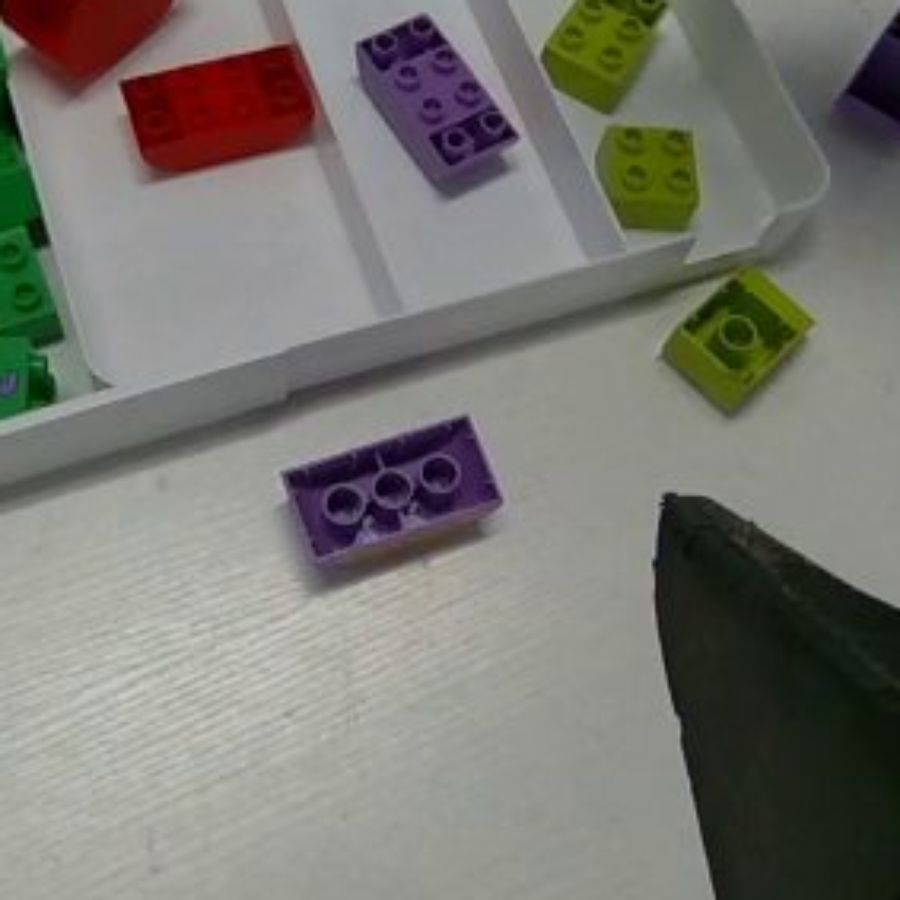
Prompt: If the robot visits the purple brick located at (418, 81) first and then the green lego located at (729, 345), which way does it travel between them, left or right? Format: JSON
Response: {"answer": "right"}

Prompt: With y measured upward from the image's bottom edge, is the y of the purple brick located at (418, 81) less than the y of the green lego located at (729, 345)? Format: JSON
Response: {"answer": "no"}

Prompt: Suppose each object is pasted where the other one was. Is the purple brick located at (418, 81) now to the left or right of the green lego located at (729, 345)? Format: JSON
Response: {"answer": "right"}

